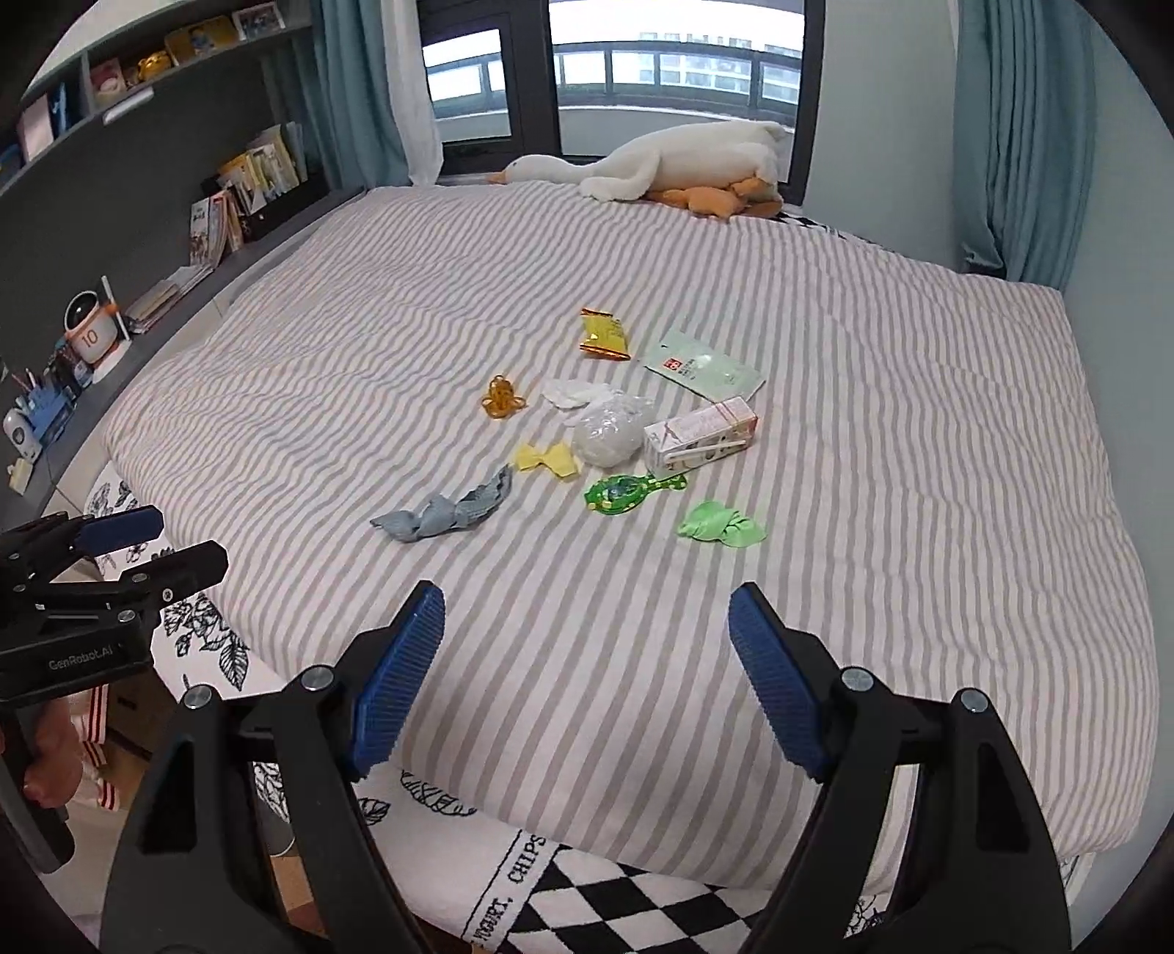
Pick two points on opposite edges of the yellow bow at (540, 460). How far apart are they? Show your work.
Actual size ≈ 6.4 cm
Edge pixels: (514, 462), (574, 459)
Apparent size = √((574 − 514)² + (462 − 459)²) = 60 px
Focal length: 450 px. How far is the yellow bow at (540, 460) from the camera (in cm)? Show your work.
Distance = focal length × actual size / apparent size = 450 × 6.4 / 60 = 48.0 cm
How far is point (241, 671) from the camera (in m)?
0.35
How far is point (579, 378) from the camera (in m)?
0.56
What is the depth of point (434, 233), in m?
0.84
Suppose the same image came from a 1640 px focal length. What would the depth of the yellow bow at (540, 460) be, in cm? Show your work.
Distance = focal length × actual size / apparent size = 1640 × 6.4 / 60 = 174.9 cm
